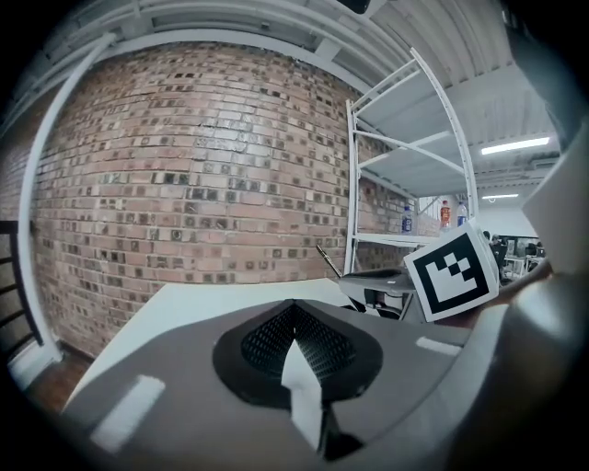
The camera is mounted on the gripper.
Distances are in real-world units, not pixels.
Query: What's the as-the-crow-flies distance from the point at (402, 258) to the point at (388, 216)?
Result: It comes to 0.495 metres.
Query: The point at (303, 134): less than 1.1 metres from camera? Yes or no?
Result: Yes
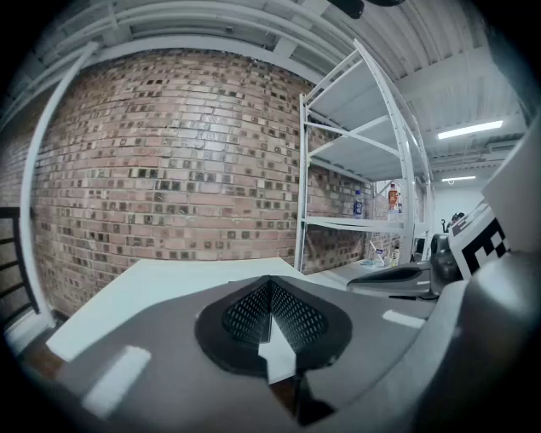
Query: What's the as-the-crow-flies distance from the point at (221, 170) to the point at (352, 195)?
Result: It comes to 1.166 metres.
Query: The point at (352, 195): less than 0.5 metres from camera? Yes or no?
Result: No
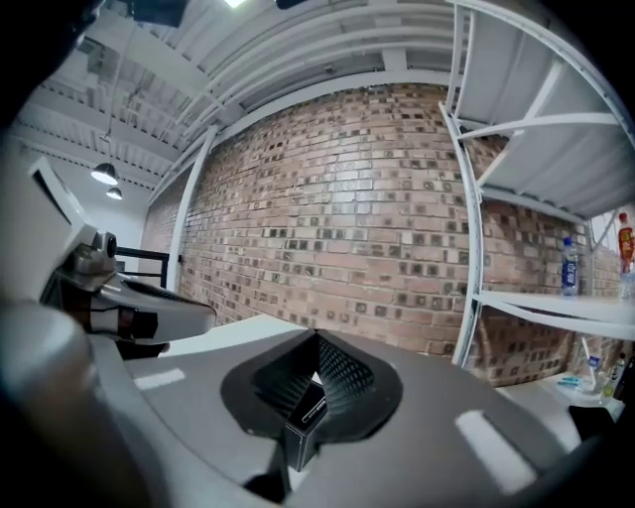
Query: What's the as-the-crow-flies distance from the point at (253, 123) to the point at (328, 204)?
Result: It comes to 1.363 metres.
Query: The point at (253, 123): less than 0.7 metres from camera? Yes or no?
Result: No
